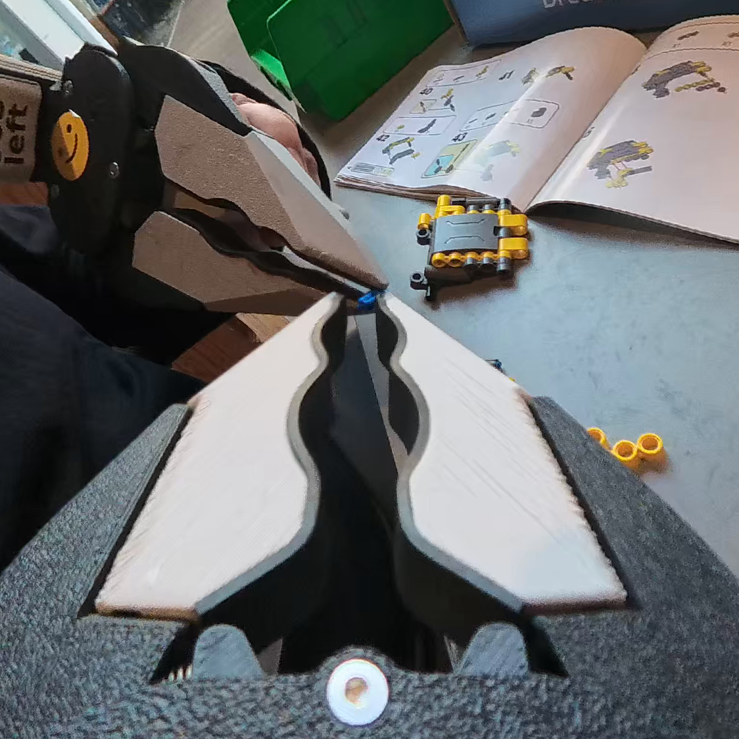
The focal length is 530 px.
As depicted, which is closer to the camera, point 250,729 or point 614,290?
point 250,729

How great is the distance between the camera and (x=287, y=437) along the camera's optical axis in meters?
0.088

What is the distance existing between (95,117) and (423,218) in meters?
0.172

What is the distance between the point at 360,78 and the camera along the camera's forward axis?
45.7 centimetres

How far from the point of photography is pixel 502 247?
0.868 feet

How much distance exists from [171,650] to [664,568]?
0.061 meters

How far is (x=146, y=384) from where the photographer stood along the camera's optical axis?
12.28 inches

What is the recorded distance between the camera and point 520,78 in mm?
327

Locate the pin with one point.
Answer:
[367,301]

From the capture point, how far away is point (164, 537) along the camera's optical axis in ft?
0.235

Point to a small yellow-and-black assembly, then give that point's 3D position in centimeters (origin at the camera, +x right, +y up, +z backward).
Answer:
[471, 237], at (5.2, 6.9, -27.0)

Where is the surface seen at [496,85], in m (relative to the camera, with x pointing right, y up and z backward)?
(0.083, 0.191, -0.346)

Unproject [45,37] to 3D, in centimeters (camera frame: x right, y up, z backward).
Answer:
(-242.5, 250.5, -381.5)

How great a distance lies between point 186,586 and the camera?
0.216ft

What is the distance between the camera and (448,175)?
317mm

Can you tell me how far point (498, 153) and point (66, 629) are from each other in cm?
30.5

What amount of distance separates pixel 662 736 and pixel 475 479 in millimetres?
37

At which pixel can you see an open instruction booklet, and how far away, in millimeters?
[687,145], 236 millimeters
